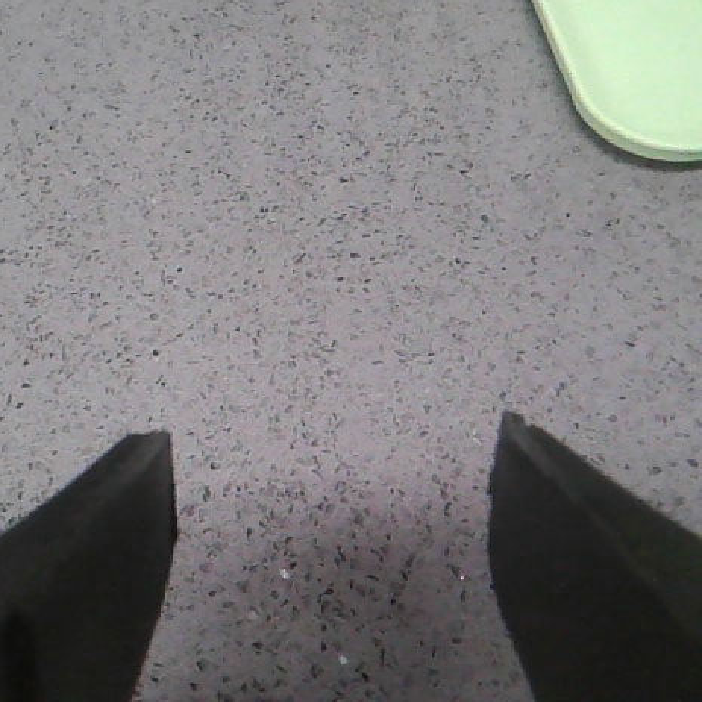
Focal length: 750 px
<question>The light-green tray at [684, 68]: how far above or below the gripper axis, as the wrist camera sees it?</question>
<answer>Go 5.5 centimeters up.</answer>
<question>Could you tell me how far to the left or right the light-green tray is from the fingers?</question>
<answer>For the light-green tray: 14.6 centimeters to the right.</answer>
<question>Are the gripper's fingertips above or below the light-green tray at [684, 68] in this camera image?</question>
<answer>The gripper's fingertips appear below the light-green tray at [684, 68] in the camera image.</answer>
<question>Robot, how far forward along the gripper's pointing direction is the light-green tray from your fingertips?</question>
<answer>Something like 21.6 centimeters.</answer>
